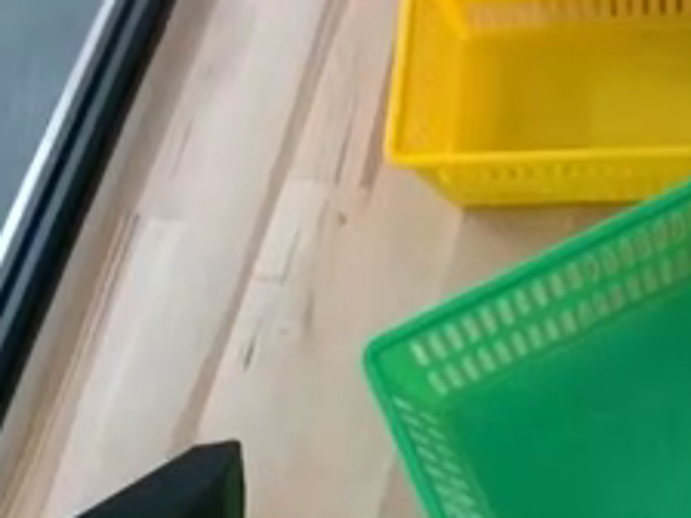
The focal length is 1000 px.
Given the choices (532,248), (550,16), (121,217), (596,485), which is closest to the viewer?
(596,485)

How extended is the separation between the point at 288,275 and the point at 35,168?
146 mm

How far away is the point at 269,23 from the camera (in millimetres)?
513

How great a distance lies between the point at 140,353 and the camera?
44.9 cm

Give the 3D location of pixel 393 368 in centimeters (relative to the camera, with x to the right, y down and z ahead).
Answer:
(1.8, 4.0, 36.3)

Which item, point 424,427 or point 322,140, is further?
point 322,140

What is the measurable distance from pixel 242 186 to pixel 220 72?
2.73 inches

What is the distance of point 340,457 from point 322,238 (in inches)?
3.99

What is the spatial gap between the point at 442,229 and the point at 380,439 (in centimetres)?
9.6

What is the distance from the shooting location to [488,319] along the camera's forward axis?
0.36m

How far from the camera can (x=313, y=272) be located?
44.1cm

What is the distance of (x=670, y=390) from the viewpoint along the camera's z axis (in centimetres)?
37.2

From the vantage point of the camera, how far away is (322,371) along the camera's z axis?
41.9 centimetres

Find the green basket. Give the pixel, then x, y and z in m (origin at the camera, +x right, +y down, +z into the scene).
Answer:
(640, 405), at (0.112, 0.056, 0.373)

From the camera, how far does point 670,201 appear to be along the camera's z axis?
348mm

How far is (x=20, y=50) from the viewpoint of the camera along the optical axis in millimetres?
1787

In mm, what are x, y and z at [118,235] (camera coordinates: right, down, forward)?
(-106, -10, 480)

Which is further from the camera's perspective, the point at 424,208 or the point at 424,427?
the point at 424,208
